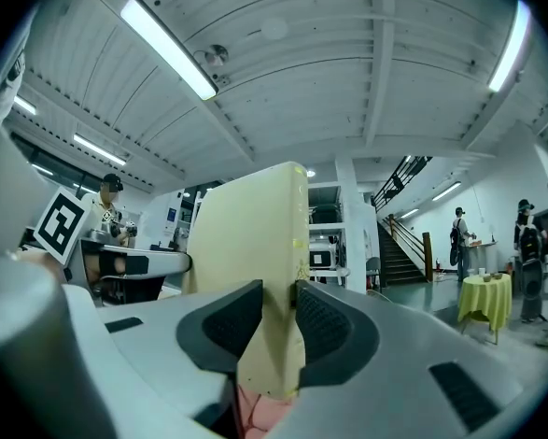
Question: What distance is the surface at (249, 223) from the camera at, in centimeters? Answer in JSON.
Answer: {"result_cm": 12.7}

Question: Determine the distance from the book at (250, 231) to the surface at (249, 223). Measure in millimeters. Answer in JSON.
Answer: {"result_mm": 7}

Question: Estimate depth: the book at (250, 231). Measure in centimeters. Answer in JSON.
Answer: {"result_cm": 12.6}

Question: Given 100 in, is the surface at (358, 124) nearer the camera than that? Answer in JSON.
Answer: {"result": true}

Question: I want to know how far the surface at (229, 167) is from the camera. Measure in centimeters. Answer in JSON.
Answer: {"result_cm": 260.9}

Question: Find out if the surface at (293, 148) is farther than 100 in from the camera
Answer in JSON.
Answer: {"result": false}

